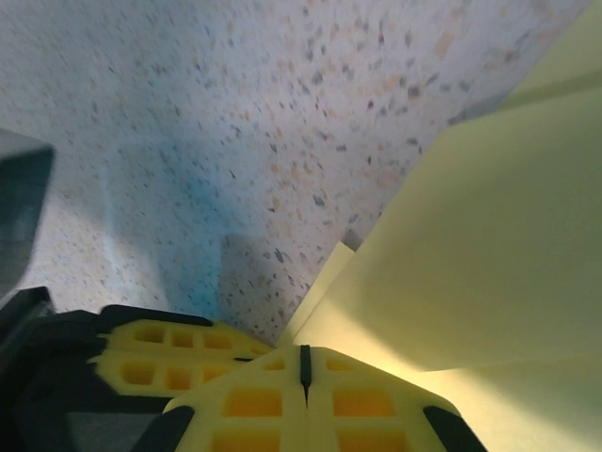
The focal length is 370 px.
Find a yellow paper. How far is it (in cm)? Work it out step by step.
Position in the image: (477, 270)
Opposite edges: (440, 136), (463, 366)
Size in pixels = √((463 − 440)² + (366 − 136)²) = 231 px
Actual size ≈ 5.8 cm
Distance from the camera = focal length × actual size / size in pixels = 370 × 5.8 / 231 = 9.3 cm
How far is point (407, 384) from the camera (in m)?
0.069
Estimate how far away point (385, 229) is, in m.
0.100
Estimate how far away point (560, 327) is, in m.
0.079
